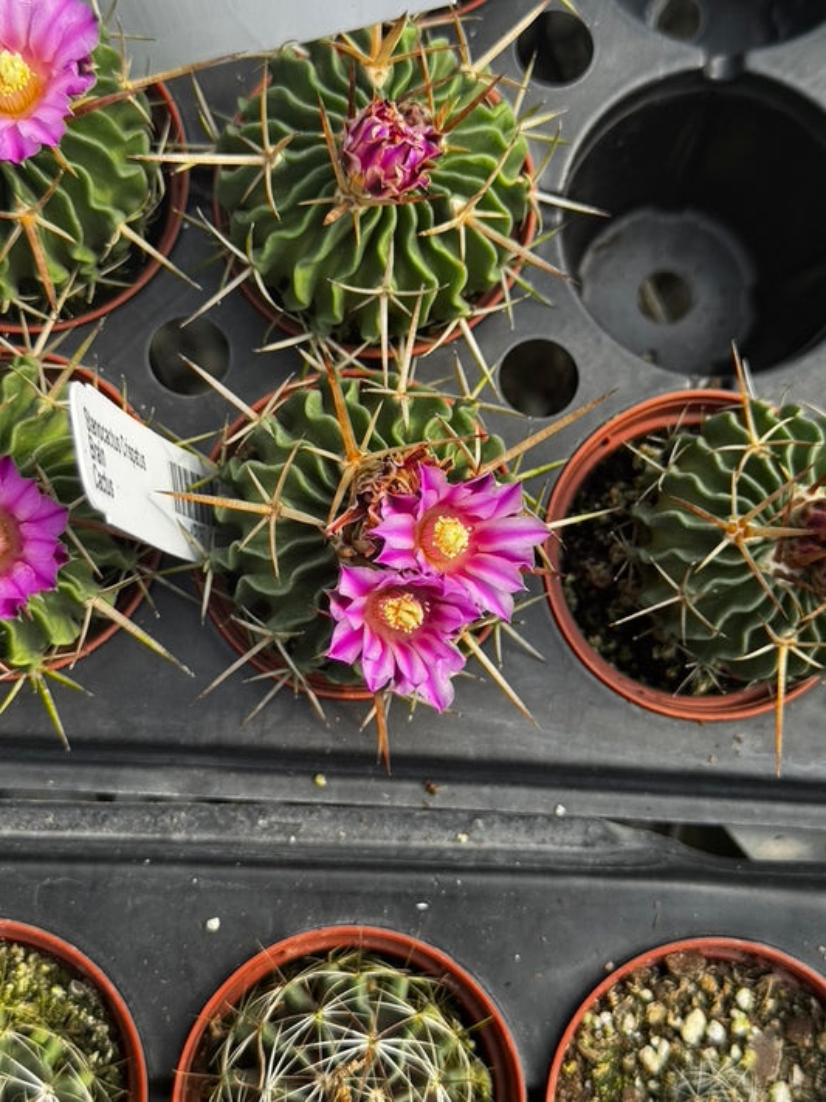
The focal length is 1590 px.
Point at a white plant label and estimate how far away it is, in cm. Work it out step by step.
Location: (138, 476)
Edge pixels: (68, 386), (202, 555)
Span in pixels = sqrt((202 - 68)**2 + (555 - 386)**2) = 216 px
Actual span ~ 3.4 cm
Depth = focal length * actual span / span in pixels = 1590 * 3.4 / 216 = 25.0 cm
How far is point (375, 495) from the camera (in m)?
0.233
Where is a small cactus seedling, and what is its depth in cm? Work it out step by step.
Location: (741, 544)
Edge pixels: (744, 386), (778, 761)
Span in pixels = sqrt((778 - 744)**2 + (761 - 386)**2) = 377 px
Actual span ~ 6.6 cm
Depth = focal length * actual span / span in pixels = 1590 * 6.6 / 377 = 27.8 cm
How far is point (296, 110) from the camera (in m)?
0.276
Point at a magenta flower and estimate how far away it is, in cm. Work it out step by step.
Location: (462, 535)
Edge pixels: (382, 507), (532, 560)
Span in pixels = sqrt((532 - 382)**2 + (560 - 507)**2) = 159 px
Actual span ~ 2.3 cm
Depth = focal length * actual span / span in pixels = 1590 * 2.3 / 159 = 23.0 cm
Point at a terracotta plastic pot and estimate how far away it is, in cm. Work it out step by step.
Location: (554, 578)
Edge pixels: (616, 417), (678, 718)
Span in pixels = sqrt((678 - 616)**2 + (718 - 417)**2) = 307 px
Actual span ~ 6.0 cm
Depth = focal length * actual span / span in pixels = 1590 * 6.0 / 307 = 31.1 cm
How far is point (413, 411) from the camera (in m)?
0.266
